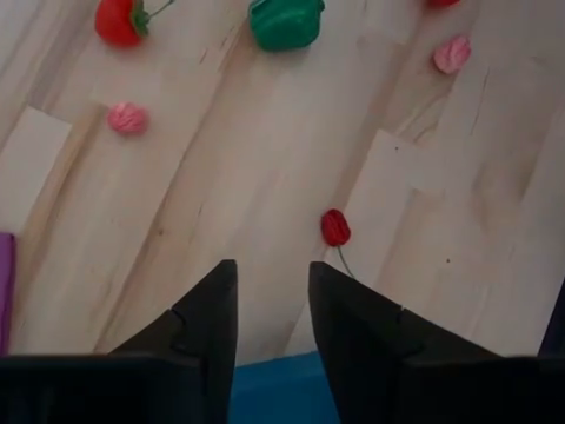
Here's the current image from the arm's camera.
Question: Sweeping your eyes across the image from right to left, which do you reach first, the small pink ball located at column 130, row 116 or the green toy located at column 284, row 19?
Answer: the green toy

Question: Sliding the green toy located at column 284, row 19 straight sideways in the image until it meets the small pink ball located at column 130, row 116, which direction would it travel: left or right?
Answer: left

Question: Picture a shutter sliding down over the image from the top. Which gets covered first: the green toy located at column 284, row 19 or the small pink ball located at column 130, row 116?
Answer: the green toy

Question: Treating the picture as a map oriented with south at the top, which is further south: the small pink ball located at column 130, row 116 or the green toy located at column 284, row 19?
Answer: the green toy

